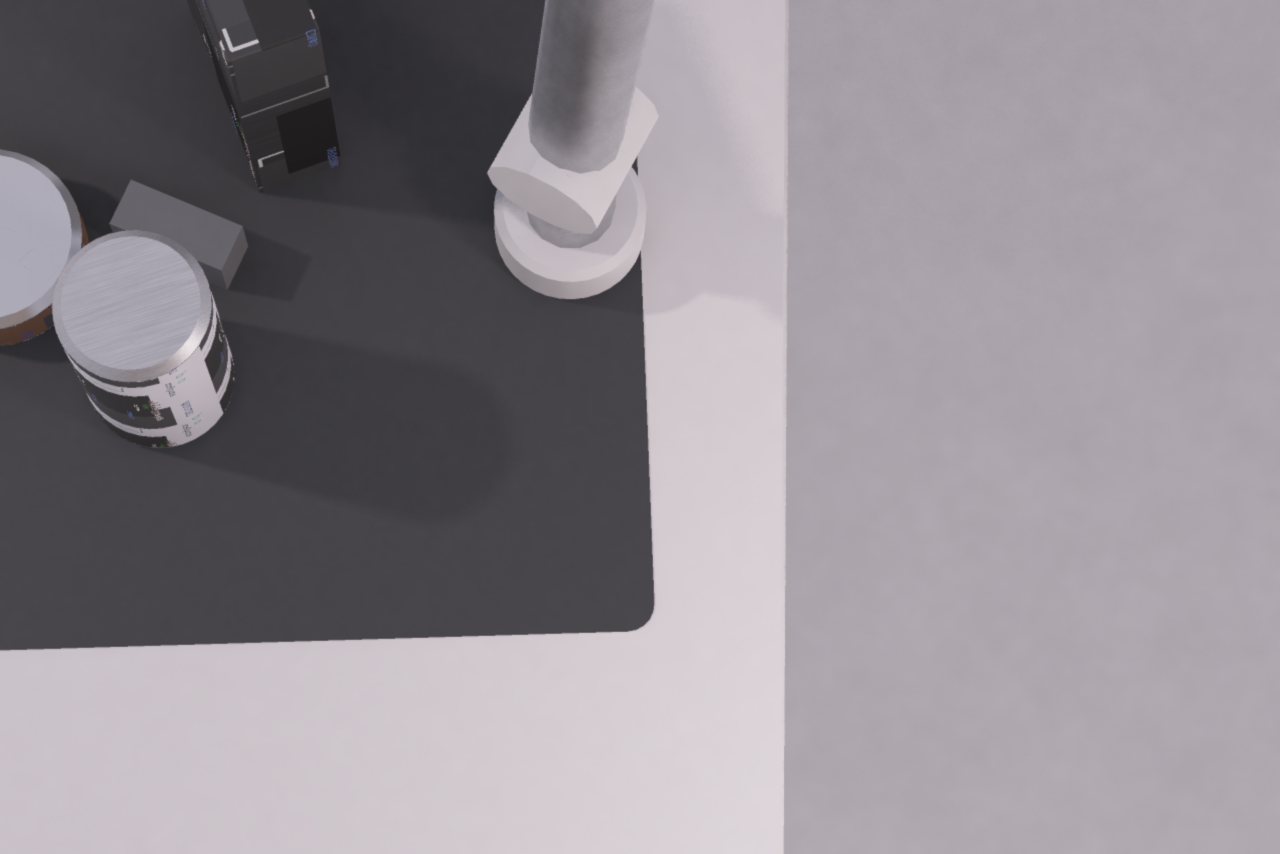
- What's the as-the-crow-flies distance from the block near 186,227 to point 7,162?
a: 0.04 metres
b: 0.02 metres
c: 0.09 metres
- c
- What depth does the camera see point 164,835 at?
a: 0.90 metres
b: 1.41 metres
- b
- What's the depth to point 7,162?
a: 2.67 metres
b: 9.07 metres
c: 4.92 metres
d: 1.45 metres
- d
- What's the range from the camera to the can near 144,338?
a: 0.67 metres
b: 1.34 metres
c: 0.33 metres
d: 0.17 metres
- b
